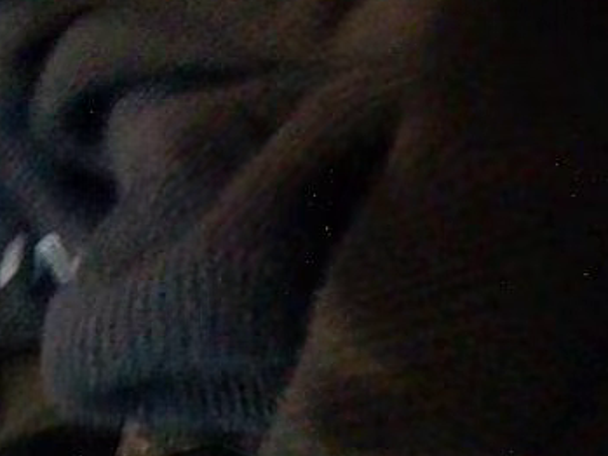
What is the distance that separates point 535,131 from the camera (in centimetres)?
8.2

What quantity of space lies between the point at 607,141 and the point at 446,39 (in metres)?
0.02

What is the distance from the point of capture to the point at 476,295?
3.01 inches

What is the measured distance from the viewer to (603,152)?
8.4 cm

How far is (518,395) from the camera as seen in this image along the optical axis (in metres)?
0.08

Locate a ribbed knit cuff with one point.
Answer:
(175,336)

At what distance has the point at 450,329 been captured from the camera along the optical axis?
0.07 m

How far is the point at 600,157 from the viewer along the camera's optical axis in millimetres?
84

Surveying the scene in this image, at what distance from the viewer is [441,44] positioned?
0.08 meters

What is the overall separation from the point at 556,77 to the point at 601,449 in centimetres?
4.2

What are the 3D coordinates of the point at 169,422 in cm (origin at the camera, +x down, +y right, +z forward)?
(2.0, -1.4, 7.4)

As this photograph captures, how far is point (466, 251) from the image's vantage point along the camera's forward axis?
77mm

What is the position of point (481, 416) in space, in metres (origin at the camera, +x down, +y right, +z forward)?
(0.019, 0.018, 0.074)

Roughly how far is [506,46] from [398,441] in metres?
0.05
